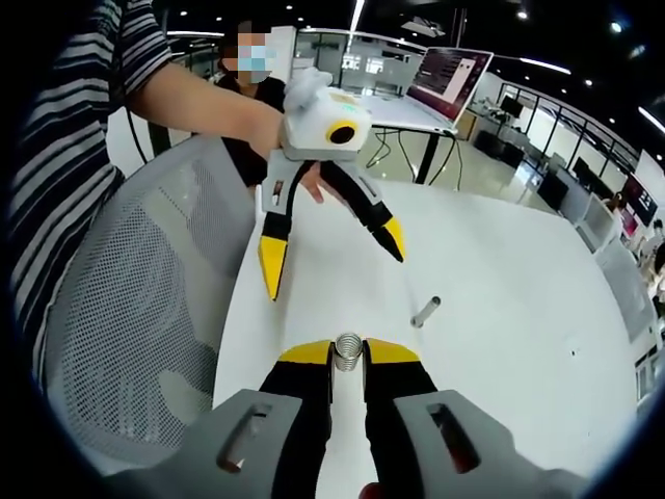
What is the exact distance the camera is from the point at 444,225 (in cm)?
40.6

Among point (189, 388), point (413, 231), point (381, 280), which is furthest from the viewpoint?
point (413, 231)

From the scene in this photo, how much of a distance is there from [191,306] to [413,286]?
0.297 metres

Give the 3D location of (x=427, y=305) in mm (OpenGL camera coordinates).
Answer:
(95, -64, -221)

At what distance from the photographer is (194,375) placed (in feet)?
0.598

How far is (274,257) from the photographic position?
0.166 meters

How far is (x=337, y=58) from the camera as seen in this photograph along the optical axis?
3815 millimetres

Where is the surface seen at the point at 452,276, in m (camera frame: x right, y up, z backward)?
(0.177, -0.047, -0.315)

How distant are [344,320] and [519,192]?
13.522 feet

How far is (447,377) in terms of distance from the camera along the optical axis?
0.666 feet

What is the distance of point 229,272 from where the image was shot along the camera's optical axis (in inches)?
11.48

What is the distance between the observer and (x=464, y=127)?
391.4 centimetres

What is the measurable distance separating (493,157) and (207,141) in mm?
5320

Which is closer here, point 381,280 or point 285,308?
point 285,308

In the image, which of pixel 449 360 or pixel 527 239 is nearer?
pixel 449 360

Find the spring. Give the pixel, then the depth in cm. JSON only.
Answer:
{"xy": [347, 349], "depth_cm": 11.7}

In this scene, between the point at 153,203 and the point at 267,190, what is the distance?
15.5cm

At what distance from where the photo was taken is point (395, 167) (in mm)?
2371
